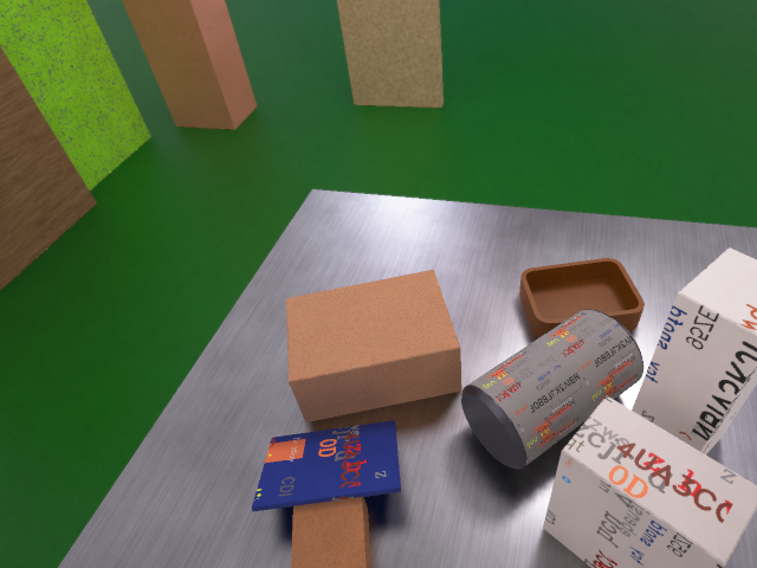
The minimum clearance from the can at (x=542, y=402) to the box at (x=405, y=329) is 1.9 centimeters.
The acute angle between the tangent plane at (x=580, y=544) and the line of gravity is 0 deg.
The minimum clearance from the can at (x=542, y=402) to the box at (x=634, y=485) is 2.0 centimeters.
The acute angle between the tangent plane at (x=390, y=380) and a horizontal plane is 90 deg.
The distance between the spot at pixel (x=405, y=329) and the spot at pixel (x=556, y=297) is 16.5 centimeters.
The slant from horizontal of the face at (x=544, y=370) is 5 deg.
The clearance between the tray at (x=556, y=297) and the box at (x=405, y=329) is 7.6 centimeters.
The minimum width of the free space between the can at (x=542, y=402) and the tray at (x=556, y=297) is 1.0 centimeters.
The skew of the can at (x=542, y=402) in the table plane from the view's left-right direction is 33 deg.
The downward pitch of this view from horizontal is 44 deg.
